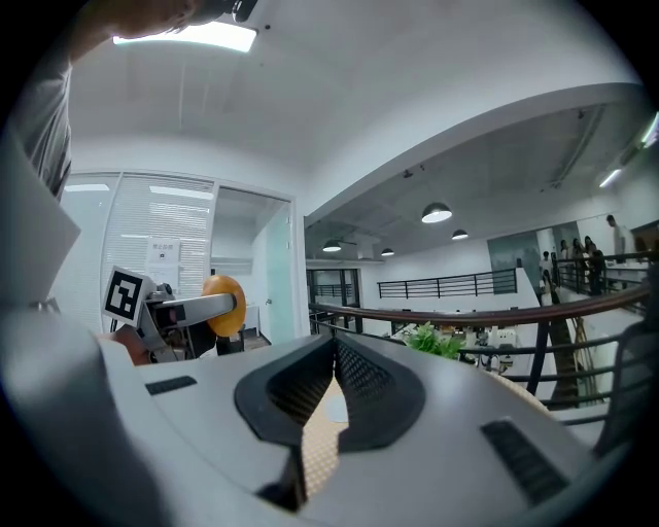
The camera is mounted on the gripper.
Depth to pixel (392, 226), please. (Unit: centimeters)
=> 609.2 centimeters
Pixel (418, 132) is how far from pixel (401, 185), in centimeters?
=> 300.4 centimeters
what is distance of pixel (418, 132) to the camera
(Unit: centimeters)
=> 87.5 centimeters
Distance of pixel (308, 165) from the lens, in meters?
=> 2.172 meters
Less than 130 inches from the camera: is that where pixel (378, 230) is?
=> No
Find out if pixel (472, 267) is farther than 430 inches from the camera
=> No
